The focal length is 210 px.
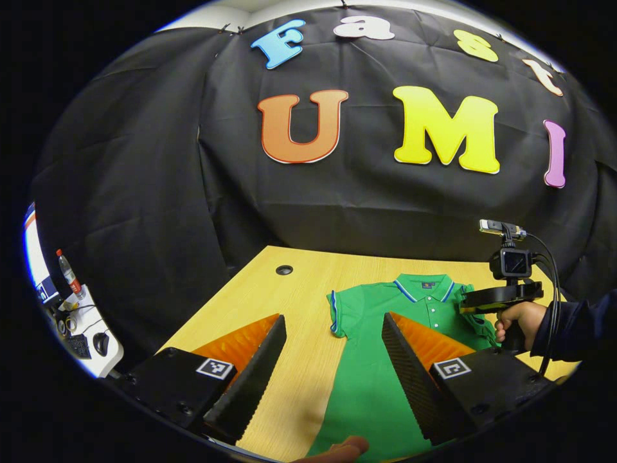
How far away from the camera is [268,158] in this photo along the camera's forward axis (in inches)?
26.07

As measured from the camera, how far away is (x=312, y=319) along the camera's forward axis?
40.9 cm

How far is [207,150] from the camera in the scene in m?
0.687

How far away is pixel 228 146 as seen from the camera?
0.671 meters

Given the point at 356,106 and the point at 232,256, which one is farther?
the point at 232,256

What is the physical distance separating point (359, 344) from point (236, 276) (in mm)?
410

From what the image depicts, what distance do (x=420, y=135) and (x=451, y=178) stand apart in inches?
6.71

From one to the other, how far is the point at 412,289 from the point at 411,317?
0.350ft

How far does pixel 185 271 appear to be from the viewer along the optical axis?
70.5 cm

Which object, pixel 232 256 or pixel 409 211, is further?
pixel 232 256

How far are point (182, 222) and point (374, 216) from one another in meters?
0.689

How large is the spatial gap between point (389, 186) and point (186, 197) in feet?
2.350

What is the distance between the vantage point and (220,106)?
2.021 feet

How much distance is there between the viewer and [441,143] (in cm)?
44.8

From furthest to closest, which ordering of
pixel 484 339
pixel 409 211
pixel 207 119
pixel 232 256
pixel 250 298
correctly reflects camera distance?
pixel 232 256 > pixel 207 119 > pixel 409 211 > pixel 250 298 > pixel 484 339

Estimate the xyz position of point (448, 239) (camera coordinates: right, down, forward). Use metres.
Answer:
(0.436, 0.027, 0.537)

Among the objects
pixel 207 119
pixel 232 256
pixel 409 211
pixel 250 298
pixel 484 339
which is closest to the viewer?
pixel 484 339

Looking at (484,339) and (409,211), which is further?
(409,211)

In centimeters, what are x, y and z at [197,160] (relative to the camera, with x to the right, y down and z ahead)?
(-44.9, -31.5, 68.6)

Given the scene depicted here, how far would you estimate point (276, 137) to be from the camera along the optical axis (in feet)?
2.067

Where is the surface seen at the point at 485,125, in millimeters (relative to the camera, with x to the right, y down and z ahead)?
(512, -381, 361)

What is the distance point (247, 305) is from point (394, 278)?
400 mm

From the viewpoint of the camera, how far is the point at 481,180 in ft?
1.407
